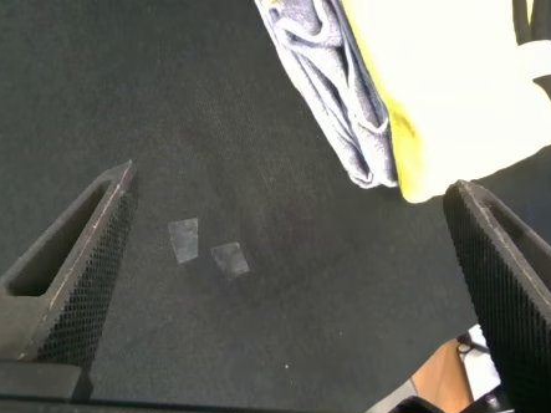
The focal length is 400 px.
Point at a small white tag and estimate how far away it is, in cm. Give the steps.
Location: (539, 61)
Endpoints: (536, 41), (543, 75)
Apparent size = sqrt((543 - 536)**2 + (75 - 41)**2) = 35 px
Physical size ~ 2.3 cm
Depth = focal length * physical size / apparent size = 400 * 2.3 / 35 = 26.3 cm
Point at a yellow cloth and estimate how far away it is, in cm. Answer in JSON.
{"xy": [473, 113], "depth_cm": 25.0}
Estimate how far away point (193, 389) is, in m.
0.28
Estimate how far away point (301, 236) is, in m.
0.30
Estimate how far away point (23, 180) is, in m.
0.24
